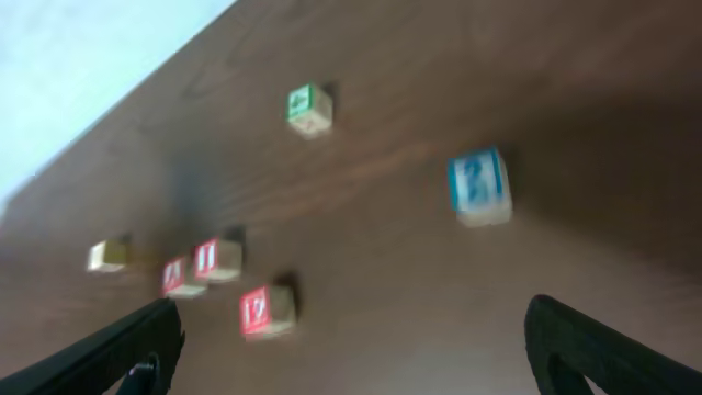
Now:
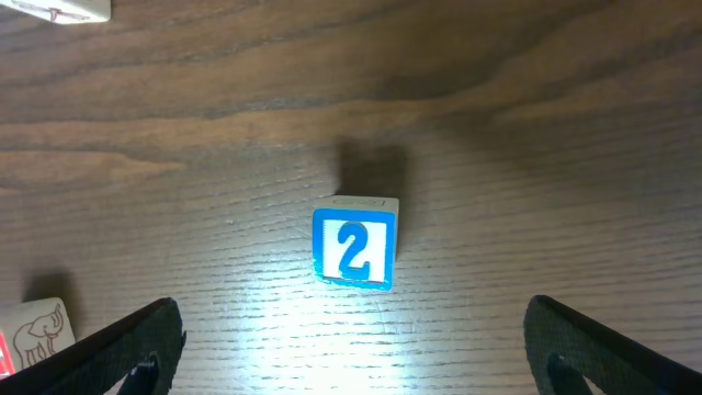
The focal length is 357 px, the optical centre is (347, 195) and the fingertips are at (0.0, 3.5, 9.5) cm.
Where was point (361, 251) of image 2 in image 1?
[479, 173]
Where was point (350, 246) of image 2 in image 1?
[472, 173]
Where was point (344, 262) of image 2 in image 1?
[470, 184]
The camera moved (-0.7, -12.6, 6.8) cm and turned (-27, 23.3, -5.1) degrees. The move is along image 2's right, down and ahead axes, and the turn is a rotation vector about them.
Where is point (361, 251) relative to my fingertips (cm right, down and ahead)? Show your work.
In image 1: (479, 173)
Lens distortion: small
Without the rotation = (479, 173) rotated by (27, -23.3, 5.1) degrees = (343, -2)
Disparity in y = -2 - 251 = -253 px
Pixels from centre = -2 - 195 = -197 px
Depth = (focal length * move down - pixels from centre * move ahead) / disparity = (357 * (-12.6) - (-197) * 6.8) / (-253) = (-4498.2 - (-1339.6)) / (-253) = -3158.6 / (-253) = 12.5 cm
Right of the camera = (x - centre x) * depth / focal length = (361 - 347) * 12.5 / 357 = 0.5 cm
Down from the camera = (y - centre y) * depth / focal length = (251 - 195) * 12.5 / 357 = 2.0 cm
Offset = (right, down, depth) - fingertips = (0.5, 2.0, 12.5) - (0.0, 3.5, 9.5) = (0.5, -1.5, 3.0) cm
Would the fingertips close on that exact spot? no
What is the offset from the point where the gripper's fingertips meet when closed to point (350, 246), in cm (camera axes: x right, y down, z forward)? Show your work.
In image 1: (472, 173)
Lens distortion: small
Without the rotation = (472, 173) rotated by (27, -23.3, 5.1) degrees = (336, -4)
Disparity in y = -4 - 246 = -250 px
Pixels from centre = -4 - 195 = -199 px
Depth = (focal length * move down - pixels from centre * move ahead) / disparity = (357 * (-12.6) - (-199) * 6.8) / (-250) = (-4498.2 - (-1353.2)) / (-250) = -3145 / (-250) = 12.6 cm
Right of the camera = (x - centre x) * depth / focal length = (350 - 347) * 12.6 / 357 = 0.1 cm
Down from the camera = (y - centre y) * depth / focal length = (246 - 195) * 12.6 / 357 = 1.8 cm
Offset = (right, down, depth) - fingertips = (0.1, 1.8, 12.6) - (0.0, 3.5, 9.5) = (0.1, -1.7, 3.1) cm
Would the fingertips close on that exact spot? no
